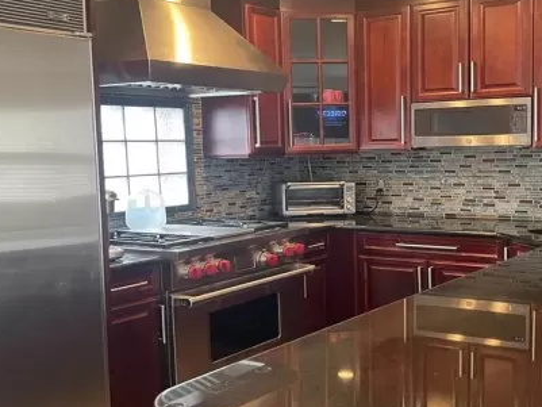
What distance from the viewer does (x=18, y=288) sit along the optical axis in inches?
88.8

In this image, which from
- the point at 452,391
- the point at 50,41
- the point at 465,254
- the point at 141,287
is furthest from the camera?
the point at 465,254

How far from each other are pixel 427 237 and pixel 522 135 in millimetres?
729

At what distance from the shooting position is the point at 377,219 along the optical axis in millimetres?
4217

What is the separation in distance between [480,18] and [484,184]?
0.97m

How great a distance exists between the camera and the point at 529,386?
1.19 m

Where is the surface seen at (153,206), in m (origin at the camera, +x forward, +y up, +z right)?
(3.72, -0.01, -0.62)

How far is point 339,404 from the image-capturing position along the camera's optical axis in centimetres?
114

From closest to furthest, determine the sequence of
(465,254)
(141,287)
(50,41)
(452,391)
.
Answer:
(452,391) → (50,41) → (141,287) → (465,254)

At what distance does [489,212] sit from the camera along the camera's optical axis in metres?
4.16

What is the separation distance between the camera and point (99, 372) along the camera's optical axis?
8.37 ft

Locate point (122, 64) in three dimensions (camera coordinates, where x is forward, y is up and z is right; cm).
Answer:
(290, 57, -61)

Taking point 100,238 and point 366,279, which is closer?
point 100,238

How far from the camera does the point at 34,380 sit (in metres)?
2.33

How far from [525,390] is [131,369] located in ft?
6.69

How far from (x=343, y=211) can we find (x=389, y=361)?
302 centimetres

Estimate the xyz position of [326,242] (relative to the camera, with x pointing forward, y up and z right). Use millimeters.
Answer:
(3994, -222, 314)

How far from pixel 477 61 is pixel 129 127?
1903mm

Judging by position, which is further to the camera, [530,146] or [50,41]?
[530,146]

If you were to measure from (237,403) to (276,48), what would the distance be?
3.12m

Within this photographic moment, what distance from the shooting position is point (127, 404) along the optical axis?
291cm

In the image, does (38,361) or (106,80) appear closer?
(38,361)

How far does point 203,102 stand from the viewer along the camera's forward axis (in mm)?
4092
